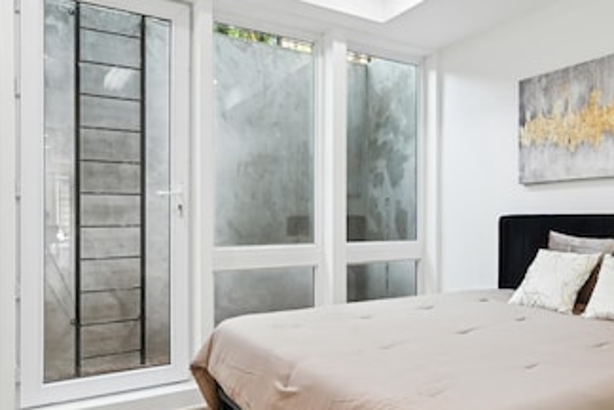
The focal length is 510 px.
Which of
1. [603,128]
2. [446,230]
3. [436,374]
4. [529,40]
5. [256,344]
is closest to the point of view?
[436,374]

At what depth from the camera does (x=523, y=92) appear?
3392mm

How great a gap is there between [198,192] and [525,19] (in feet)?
8.10

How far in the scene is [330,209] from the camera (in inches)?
147

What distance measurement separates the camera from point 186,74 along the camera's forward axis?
3.28 metres

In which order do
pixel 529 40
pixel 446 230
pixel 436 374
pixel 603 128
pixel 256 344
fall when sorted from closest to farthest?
pixel 436 374
pixel 256 344
pixel 603 128
pixel 529 40
pixel 446 230

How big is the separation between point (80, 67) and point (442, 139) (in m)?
2.66

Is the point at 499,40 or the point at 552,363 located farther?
the point at 499,40

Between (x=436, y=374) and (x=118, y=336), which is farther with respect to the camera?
(x=118, y=336)

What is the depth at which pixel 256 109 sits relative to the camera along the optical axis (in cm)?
361

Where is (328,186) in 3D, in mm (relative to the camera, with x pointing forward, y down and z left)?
(3741, -126, -175)

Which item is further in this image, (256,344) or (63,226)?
(63,226)

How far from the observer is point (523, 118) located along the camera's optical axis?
3386mm

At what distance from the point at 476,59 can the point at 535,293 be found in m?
1.99

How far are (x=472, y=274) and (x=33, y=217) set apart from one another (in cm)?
293

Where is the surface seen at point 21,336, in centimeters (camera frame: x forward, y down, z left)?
(281, 70, 149)

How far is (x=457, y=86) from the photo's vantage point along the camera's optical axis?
404 cm

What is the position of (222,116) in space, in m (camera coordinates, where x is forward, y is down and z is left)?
(3.48, -0.58, 0.54)

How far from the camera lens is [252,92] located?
11.8 ft

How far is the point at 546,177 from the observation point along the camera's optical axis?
3.21 m

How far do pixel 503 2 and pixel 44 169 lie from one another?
2.93 meters

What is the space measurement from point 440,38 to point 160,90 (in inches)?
85.2

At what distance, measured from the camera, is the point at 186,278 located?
3.25 metres
